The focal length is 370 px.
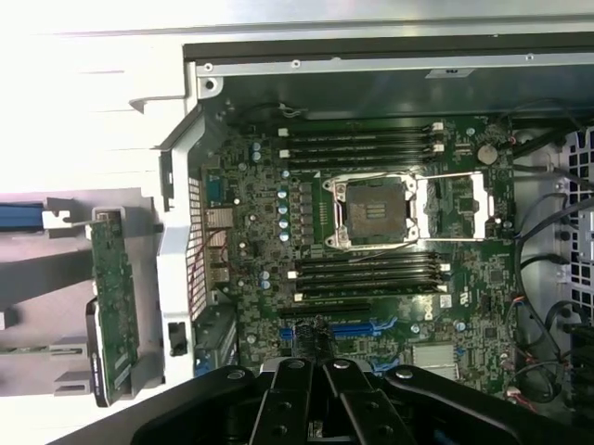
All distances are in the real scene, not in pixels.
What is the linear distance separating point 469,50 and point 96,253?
299 millimetres

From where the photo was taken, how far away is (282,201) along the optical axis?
35.6 cm

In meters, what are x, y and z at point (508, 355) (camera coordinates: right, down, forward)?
(0.218, 0.133, 0.372)

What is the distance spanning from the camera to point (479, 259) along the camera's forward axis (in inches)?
14.46

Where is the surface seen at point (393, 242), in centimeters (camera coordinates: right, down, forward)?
(9.7, 1.6, 36.1)

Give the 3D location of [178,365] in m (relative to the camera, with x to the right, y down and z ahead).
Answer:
(-0.068, 0.080, 0.210)

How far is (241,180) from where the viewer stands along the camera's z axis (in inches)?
14.00

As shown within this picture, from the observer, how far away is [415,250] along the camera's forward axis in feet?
1.188

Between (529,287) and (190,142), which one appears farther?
(529,287)

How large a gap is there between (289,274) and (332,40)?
0.204m

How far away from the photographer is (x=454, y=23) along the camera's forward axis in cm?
20.7

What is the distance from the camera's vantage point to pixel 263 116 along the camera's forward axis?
322 mm

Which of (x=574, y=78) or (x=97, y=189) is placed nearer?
(x=574, y=78)

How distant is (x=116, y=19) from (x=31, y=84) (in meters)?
0.109

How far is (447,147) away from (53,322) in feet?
1.426

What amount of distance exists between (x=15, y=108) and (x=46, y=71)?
49 mm

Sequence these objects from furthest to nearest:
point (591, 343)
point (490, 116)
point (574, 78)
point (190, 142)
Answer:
1. point (490, 116)
2. point (591, 343)
3. point (574, 78)
4. point (190, 142)

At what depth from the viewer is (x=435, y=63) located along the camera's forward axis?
0.690ft

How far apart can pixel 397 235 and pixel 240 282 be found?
0.159 m

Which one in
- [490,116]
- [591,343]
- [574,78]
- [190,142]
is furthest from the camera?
[490,116]

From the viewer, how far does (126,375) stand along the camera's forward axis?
1.079 ft

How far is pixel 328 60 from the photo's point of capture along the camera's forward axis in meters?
0.209

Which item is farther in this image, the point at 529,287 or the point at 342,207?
the point at 529,287
